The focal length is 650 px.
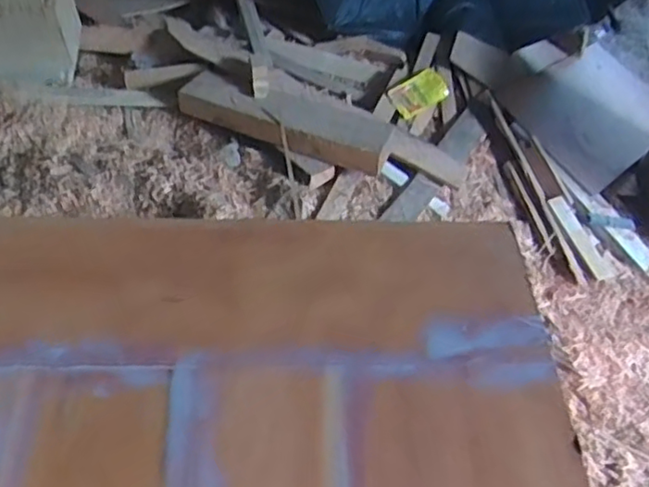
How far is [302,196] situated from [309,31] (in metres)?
0.669

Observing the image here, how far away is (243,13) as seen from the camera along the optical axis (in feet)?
6.167

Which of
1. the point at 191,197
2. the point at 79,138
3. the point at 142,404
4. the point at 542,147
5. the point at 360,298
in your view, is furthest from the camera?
the point at 542,147

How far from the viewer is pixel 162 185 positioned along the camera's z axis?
4.791 feet

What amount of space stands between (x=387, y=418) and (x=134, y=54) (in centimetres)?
155.5

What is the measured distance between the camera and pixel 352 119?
5.492ft

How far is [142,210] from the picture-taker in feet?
4.741

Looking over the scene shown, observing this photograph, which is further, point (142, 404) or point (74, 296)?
point (74, 296)

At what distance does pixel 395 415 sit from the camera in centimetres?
65.9

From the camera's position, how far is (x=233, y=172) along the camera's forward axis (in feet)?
5.238

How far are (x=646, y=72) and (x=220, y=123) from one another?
1.699 m

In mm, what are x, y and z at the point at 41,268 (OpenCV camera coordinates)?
(-331, 29, 743)

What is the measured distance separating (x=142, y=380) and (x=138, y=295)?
0.391 ft

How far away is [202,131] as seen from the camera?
172.2cm

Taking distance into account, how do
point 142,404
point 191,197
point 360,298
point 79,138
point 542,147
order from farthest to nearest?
point 542,147 > point 79,138 > point 191,197 > point 360,298 > point 142,404

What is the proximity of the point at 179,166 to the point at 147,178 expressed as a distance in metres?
0.099

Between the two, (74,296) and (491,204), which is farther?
(491,204)

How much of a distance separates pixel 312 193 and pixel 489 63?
2.387 feet

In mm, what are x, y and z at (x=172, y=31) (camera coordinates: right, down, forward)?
(-442, -616, 1869)

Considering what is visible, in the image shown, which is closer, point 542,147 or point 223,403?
point 223,403

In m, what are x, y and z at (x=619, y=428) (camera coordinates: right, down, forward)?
(0.648, 0.406, 1.449)

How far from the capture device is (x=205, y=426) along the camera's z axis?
643 mm

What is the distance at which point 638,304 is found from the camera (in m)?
1.719
